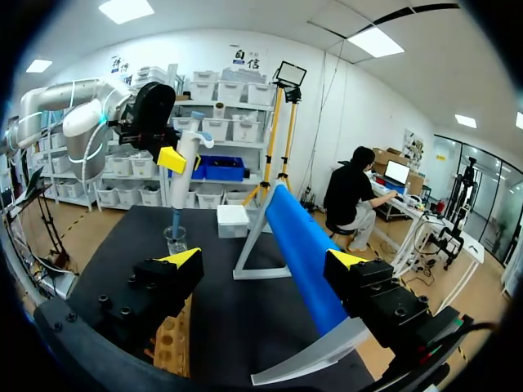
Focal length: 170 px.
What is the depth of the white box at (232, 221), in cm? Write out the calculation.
Actual size ≈ 10.4 cm
Edges: (217, 221), (248, 221)
Size in pixels = 248 - 217 = 31 px
Depth = focal length × actual size / size in pixels = 170 × 10.4 / 31 = 57.0 cm
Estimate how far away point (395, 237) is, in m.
2.049
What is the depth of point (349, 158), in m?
2.739
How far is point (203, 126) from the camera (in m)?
1.549
